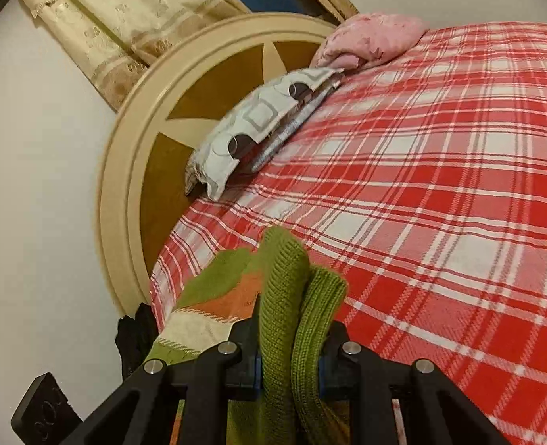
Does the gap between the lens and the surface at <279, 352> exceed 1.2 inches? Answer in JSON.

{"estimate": true}

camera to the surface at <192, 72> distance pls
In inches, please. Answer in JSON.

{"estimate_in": 31.4}

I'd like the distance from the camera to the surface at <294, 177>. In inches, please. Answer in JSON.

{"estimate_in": 18.9}

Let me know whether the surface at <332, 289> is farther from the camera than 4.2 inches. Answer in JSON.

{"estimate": false}

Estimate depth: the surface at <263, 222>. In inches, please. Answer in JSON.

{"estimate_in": 16.9}

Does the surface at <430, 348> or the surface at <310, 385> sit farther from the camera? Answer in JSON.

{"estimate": "surface at <430, 348>"}

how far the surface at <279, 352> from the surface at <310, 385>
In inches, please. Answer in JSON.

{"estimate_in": 0.6}

